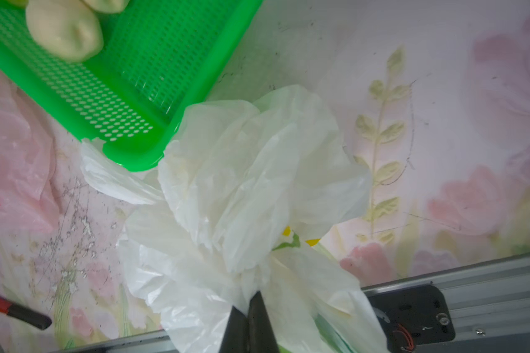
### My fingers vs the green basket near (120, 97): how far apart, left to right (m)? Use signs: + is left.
+0.174

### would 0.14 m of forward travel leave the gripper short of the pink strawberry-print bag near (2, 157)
yes

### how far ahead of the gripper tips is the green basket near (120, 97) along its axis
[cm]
24.2

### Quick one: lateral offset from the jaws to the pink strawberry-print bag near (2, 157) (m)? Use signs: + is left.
+0.341

